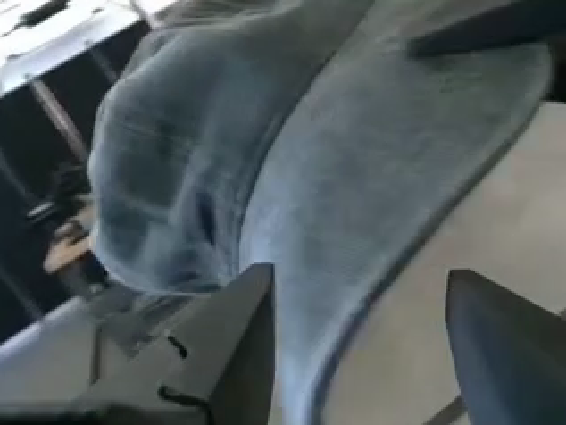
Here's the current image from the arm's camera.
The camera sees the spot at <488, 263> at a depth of 268.5 cm.
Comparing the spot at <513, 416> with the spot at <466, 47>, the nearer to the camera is the spot at <513, 416>.
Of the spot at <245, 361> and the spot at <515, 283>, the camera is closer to the spot at <245, 361>.
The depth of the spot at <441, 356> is 229.2 cm.
